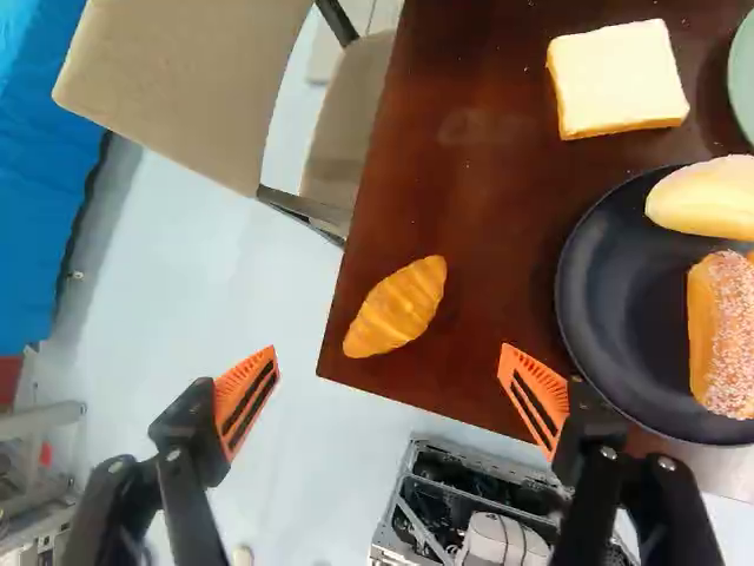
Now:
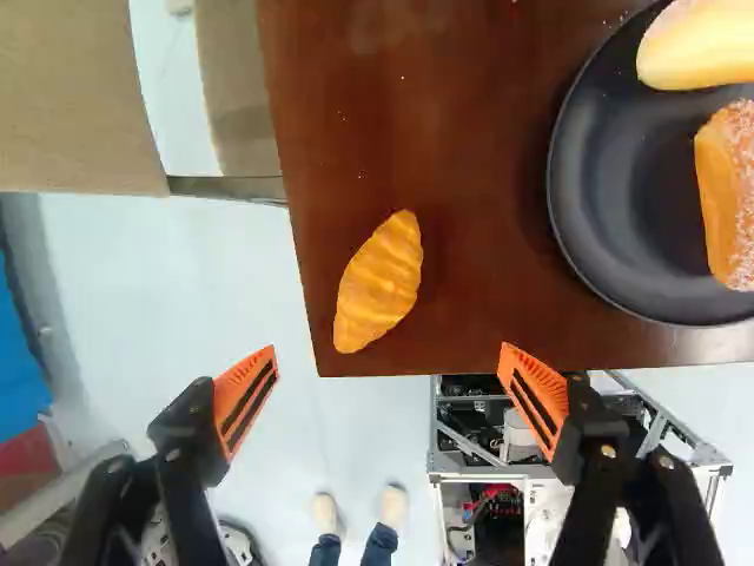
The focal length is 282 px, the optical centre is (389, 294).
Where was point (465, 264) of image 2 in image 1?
[475, 317]
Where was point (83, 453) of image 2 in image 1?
[41, 400]
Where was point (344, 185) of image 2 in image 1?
[398, 225]
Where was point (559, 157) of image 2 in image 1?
[572, 254]
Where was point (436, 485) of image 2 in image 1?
[376, 562]
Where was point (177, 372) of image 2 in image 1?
[170, 355]
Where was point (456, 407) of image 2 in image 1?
[423, 491]
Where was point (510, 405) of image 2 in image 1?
[480, 508]
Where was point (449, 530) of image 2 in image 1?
out of view
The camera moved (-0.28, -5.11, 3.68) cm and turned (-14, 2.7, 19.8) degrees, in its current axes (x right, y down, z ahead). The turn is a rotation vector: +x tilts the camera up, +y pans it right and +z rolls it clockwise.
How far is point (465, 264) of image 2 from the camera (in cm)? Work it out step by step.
Match in image 1: (475, 317)
Lens distortion: small
With the camera's turn undone = (475, 317) rotated by (14, -2.7, -19.8) degrees = (453, 220)
Shift in y = 220 - 264 = -44 px
Pixels from centre = 220 - 294 = -74 px
Depth = (focal length * move down - pixels from centre * move ahead) / shift = (282 * (-5.11) - (-74) * 3.68) / (-44) = (-1441.02 - (-272.32)) / (-44) = -1168.7 / (-44) = 26.6 cm
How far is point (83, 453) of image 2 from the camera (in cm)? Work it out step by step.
Match in image 1: (41, 400)
Lens distortion: too large to triangulate
Depth by eye: about 154.8 cm
